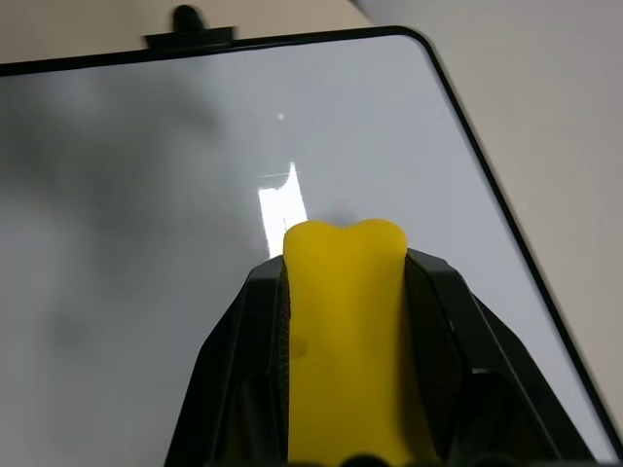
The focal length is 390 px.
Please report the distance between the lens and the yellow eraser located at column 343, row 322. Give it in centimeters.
Seen from the camera, the yellow eraser located at column 343, row 322 lies at a depth of 8.6 cm.
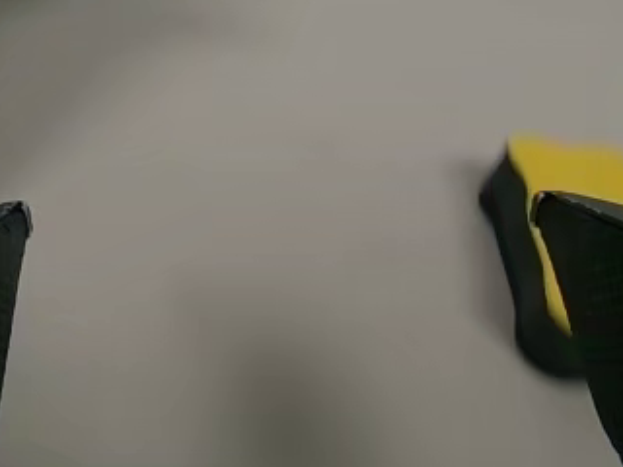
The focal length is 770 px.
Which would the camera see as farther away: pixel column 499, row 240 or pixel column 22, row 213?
Comparing pixel column 22, row 213 and pixel column 499, row 240, the more distant object is pixel column 499, row 240.
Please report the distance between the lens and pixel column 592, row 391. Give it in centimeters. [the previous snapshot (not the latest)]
In camera coordinates, pixel column 592, row 391 has a depth of 11.0 cm.
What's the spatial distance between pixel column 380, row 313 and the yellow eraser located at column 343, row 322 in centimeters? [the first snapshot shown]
Measured point to point, pixel column 380, row 313 and the yellow eraser located at column 343, row 322 are 0.9 cm apart.
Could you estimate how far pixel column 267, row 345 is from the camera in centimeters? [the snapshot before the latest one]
The camera sees pixel column 267, row 345 at a depth of 6.5 cm.
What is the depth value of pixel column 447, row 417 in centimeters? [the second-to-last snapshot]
Looking through the camera, pixel column 447, row 417 is about 6.6 cm away.
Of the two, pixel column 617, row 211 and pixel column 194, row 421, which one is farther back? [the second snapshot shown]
For pixel column 617, row 211 versus pixel column 194, row 421, the deeper object is pixel column 194, row 421.
